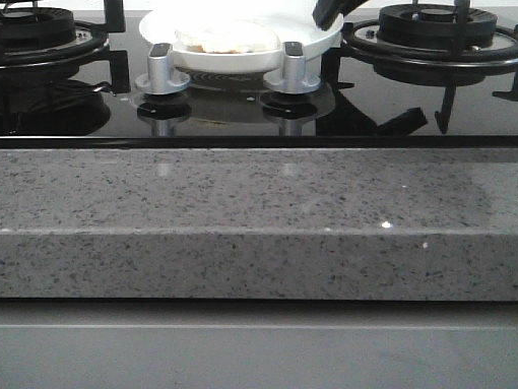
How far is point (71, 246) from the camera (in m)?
0.235
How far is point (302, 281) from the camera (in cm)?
24.3
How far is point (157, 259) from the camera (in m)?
0.237
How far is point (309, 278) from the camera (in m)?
0.242
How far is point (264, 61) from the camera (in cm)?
38.2
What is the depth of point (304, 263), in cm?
23.9
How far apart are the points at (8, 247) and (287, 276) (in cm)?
13.5
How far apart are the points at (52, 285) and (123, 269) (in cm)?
3.7
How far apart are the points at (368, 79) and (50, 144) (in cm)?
63.3
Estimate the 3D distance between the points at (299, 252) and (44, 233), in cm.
12.0
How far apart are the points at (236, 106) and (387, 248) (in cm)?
19.3
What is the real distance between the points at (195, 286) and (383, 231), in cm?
9.3
